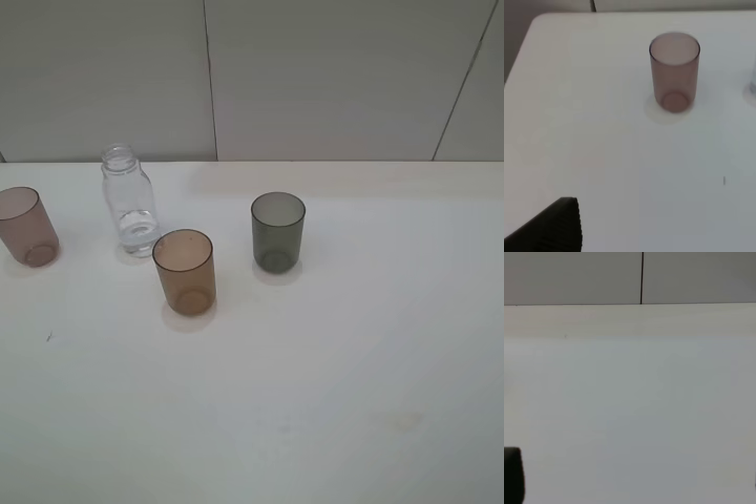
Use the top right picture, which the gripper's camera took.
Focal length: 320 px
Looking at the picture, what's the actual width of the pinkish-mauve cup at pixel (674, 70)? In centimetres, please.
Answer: 6.2
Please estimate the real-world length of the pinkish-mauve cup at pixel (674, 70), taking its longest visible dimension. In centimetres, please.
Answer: 11.3
